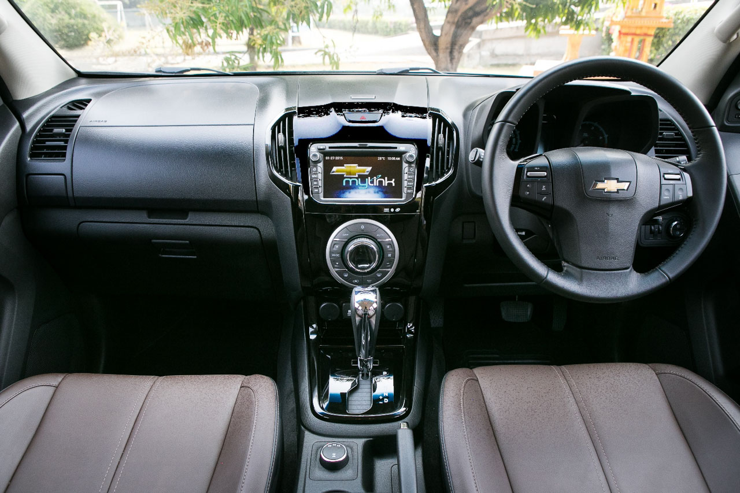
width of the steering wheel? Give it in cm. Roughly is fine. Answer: 36cm
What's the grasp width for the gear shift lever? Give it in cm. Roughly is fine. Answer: 4cm
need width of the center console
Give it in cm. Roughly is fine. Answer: 22cm
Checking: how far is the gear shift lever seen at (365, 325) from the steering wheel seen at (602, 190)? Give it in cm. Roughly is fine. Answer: 42cm
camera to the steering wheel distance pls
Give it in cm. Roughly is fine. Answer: 91cm
